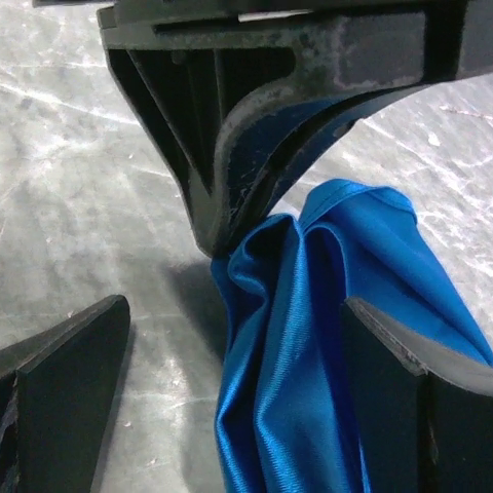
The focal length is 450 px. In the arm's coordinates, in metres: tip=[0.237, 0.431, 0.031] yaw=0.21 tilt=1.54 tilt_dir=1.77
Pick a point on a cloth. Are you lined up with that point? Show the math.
Cloth: at (293, 370)
Spot straight below the gripper: (227, 311)
Gap right in the picture ≈ 0.017 m
Gap up in the picture ≈ -0.024 m
Picture right, in the arm's axes = (cos(yaw), sin(yaw)) = (cos(0.21), sin(0.21)) = (0.978, 0.208)
Picture up, in the arm's axes = (-sin(yaw), cos(yaw)) = (-0.208, 0.978)
Move = gap right · picture right + gap up · picture up = 0.017 · (0.978, 0.208) + (-0.024) · (-0.208, 0.978) = (0.022, -0.020) m
New position = tip + move = (0.237, 0.431) + (0.022, -0.020) = (0.259, 0.411) m
Distance to move = √(0.022² + (-0.020)²) = 0.030 m
Lined up (within 0.02 m)? 0.030 ≥ 0.02, so no
